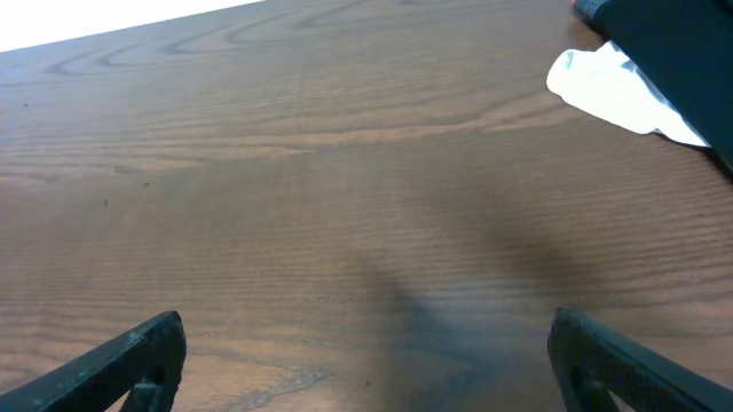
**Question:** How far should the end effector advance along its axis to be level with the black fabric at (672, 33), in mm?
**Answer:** 236mm.

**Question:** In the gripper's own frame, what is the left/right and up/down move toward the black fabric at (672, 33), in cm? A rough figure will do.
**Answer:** Right: 23cm, up: 7cm.

